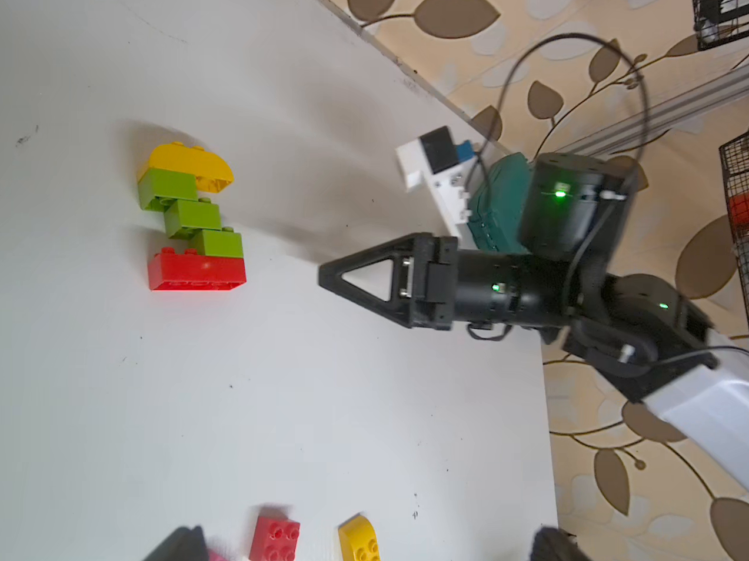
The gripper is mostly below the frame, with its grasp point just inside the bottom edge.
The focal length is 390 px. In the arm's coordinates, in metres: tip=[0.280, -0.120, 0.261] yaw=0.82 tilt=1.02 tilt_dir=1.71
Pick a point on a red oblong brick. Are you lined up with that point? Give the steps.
Red oblong brick: pixel (197, 271)
Spot straight below the gripper: (104, 477)
Error right in the picture ≈ 0.033 m
Error up in the picture ≈ 0.136 m
Picture right, in the arm's axes = (cos(yaw), sin(yaw)) = (cos(0.82), sin(0.82)) = (0.682, 0.731)
Picture up, in the arm's axes = (-sin(yaw), cos(yaw)) = (-0.731, 0.682)
Move = error right * picture right + error up * picture up = 0.033 * (0.682, 0.731) + 0.136 * (-0.731, 0.682) = (-0.077, 0.117) m
Goal = tip + move = (0.280, -0.120) + (-0.077, 0.117) = (0.203, -0.003) m
Length of the move = sqrt((-0.077)^2 + 0.117^2) = 0.140 m
Lined up (within 0.02 m)? 0.140 >= 0.02, so no
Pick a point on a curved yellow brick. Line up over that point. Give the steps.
Curved yellow brick: pixel (194, 163)
Spot straight below the gripper: (104, 477)
Error right in the picture ≈ 0.020 m
Error up in the picture ≈ 0.217 m
Picture right, in the arm's axes = (cos(yaw), sin(yaw)) = (cos(0.82), sin(0.82)) = (0.682, 0.731)
Picture up, in the arm's axes = (-sin(yaw), cos(yaw)) = (-0.731, 0.682)
Move = error right * picture right + error up * picture up = 0.020 * (0.682, 0.731) + 0.217 * (-0.731, 0.682) = (-0.145, 0.163) m
Goal = tip + move = (0.280, -0.120) + (-0.145, 0.163) = (0.135, 0.043) m
Length of the move = sqrt((-0.145)^2 + 0.163^2) = 0.218 m
Lined up before moving (within 0.02 m)? 0.218 >= 0.02, so no
